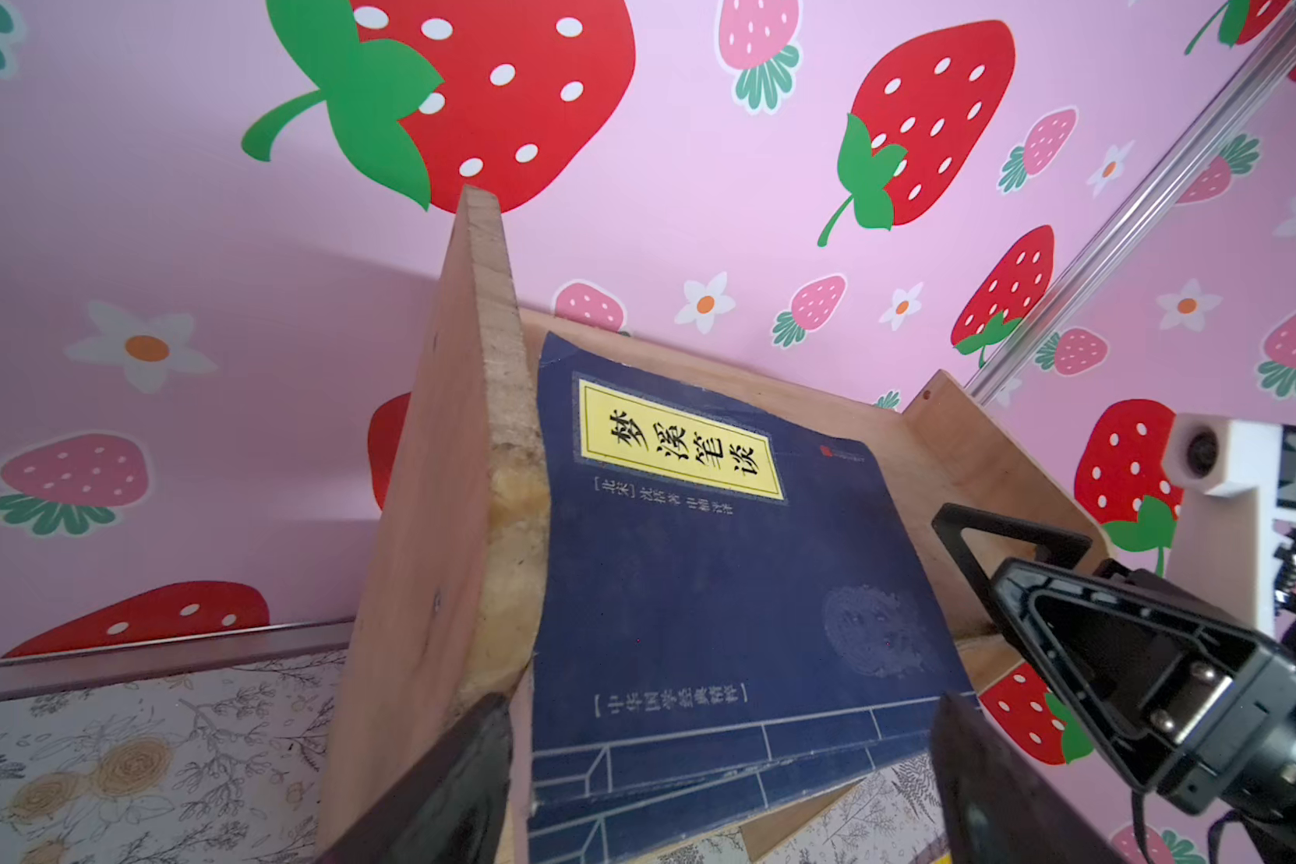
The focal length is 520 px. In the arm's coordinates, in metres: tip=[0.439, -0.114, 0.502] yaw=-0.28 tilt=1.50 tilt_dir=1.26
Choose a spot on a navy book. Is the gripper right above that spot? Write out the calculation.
Navy book: pixel (743, 638)
Where the gripper would land: (612, 858)
Gap right in the picture ≈ 0.031 m
Gap up in the picture ≈ 0.058 m
Picture right, in the arm's axes = (cos(yaw), sin(yaw)) = (cos(-0.28), sin(-0.28)) = (0.961, -0.276)
Picture up, in the arm's axes = (-sin(yaw), cos(yaw)) = (0.276, 0.961)
Move = gap right × picture right + gap up × picture up = 0.031 × (0.961, -0.276) + 0.058 × (0.276, 0.961) = (0.046, 0.047) m
New position = tip + move = (0.439, -0.114) + (0.046, 0.047) = (0.485, -0.067) m
Distance to move = √(0.046² + 0.047²) = 0.066 m
Lined up (within 0.02 m)? 0.066 ≥ 0.02, so no
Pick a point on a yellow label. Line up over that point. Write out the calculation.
Yellow label: pixel (640, 433)
Where the gripper would land: (612, 858)
Gap right in the picture ≈ -0.020 m (measured parallel to the ground, though from here the point appears right of the landing spot)
Gap up in the picture ≈ 0.116 m
Picture right, in the arm's axes = (cos(yaw), sin(yaw)) = (cos(-0.28), sin(-0.28)) = (0.961, -0.276)
Picture up, in the arm's axes = (-sin(yaw), cos(yaw)) = (0.276, 0.961)
Move = gap right × picture right + gap up × picture up = -0.020 × (0.961, -0.276) + 0.116 × (0.276, 0.961) = (0.013, 0.117) m
New position = tip + move = (0.439, -0.114) + (0.013, 0.117) = (0.452, 0.003) m
Distance to move = √(0.013² + 0.117²) = 0.118 m
Lined up already (within 0.02 m)? 0.118 ≥ 0.02, so no
